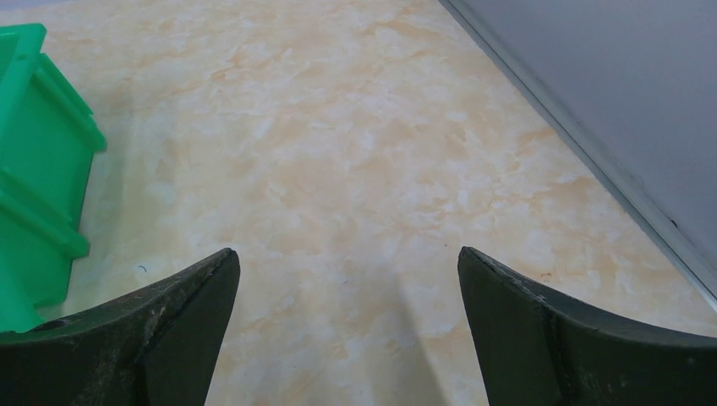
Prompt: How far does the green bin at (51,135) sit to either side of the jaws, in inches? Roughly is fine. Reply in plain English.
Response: For the fingers to line up with the green bin at (51,135), the hand should shift 7 inches to the left.

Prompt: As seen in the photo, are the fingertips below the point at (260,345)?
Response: No.

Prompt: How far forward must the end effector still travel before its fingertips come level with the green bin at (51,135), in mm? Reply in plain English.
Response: The green bin at (51,135) lies ahead of the gripper tips, along the gripper axis, by 94 millimeters.

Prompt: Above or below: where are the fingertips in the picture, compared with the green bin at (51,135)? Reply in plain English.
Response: In the picture, the fingertips are below the green bin at (51,135).

